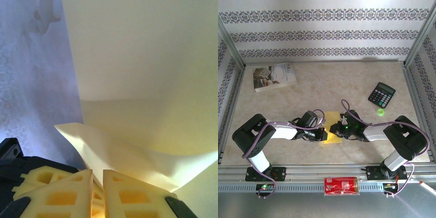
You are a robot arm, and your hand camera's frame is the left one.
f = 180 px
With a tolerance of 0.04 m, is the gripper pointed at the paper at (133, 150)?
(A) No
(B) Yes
B
